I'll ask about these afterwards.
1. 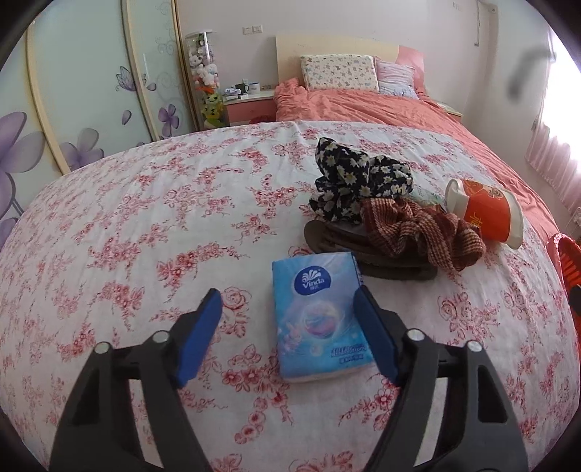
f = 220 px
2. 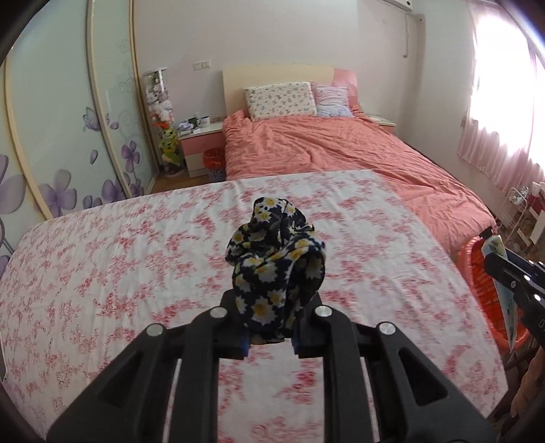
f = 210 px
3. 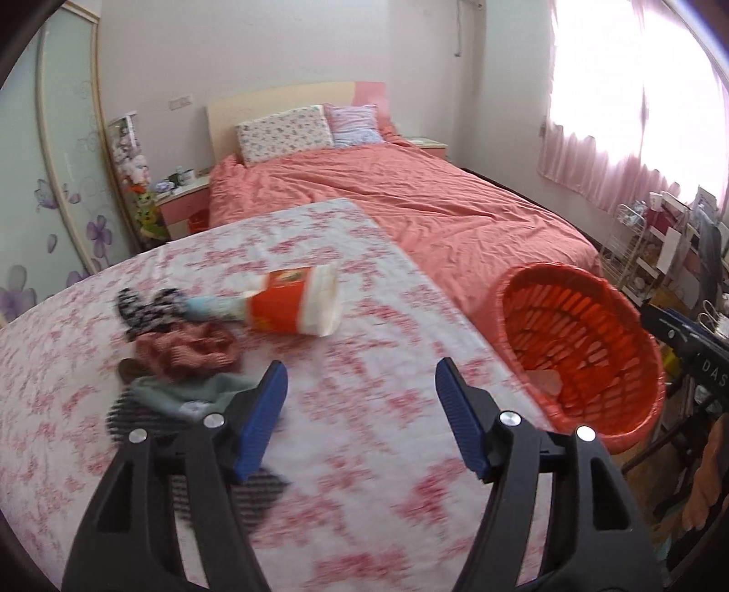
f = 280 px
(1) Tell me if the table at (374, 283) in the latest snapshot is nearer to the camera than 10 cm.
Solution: No
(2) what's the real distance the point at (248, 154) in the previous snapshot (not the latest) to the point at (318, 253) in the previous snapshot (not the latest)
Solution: 118.9 cm
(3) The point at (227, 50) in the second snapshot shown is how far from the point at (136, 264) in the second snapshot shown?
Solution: 216.2 cm
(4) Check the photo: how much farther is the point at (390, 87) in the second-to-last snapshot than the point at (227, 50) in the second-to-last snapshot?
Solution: 50.6 cm
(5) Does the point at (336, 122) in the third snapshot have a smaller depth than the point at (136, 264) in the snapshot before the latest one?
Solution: No
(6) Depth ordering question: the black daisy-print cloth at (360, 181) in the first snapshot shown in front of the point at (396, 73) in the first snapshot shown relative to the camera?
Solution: Yes
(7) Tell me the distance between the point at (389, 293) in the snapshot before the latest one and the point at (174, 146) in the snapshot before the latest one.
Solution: 215.4 cm
